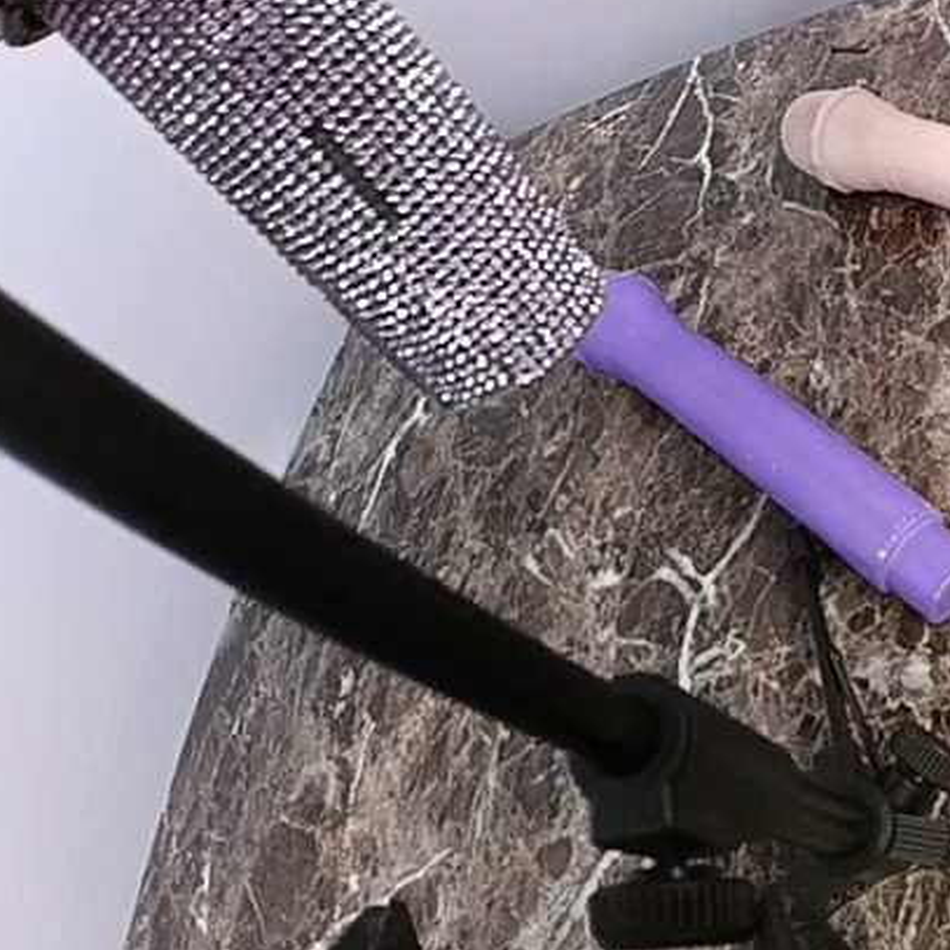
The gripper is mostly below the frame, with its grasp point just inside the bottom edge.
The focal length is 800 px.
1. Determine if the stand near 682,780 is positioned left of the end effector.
No.
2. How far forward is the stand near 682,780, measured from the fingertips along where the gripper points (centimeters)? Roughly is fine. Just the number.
1
